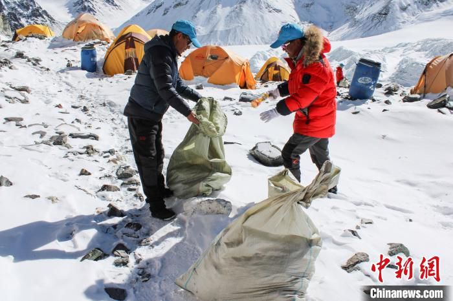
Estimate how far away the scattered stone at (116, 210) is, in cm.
303.7
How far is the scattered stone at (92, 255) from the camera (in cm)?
243.8
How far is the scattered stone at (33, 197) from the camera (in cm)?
301.6
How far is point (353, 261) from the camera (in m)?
2.385
